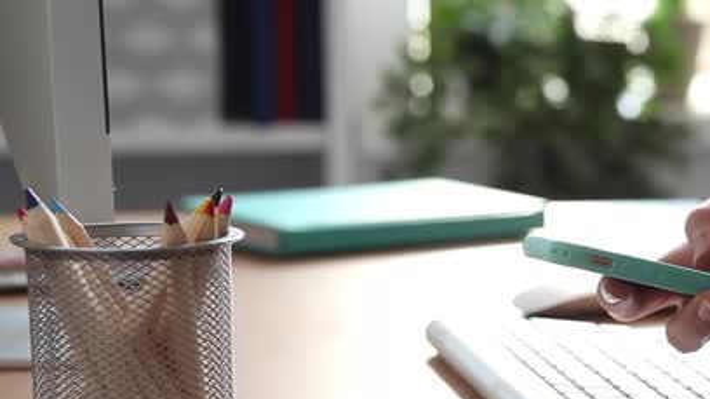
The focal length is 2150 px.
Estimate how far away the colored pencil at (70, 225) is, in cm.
85.4
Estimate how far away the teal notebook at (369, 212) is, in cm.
155.8
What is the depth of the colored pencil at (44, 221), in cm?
83.2
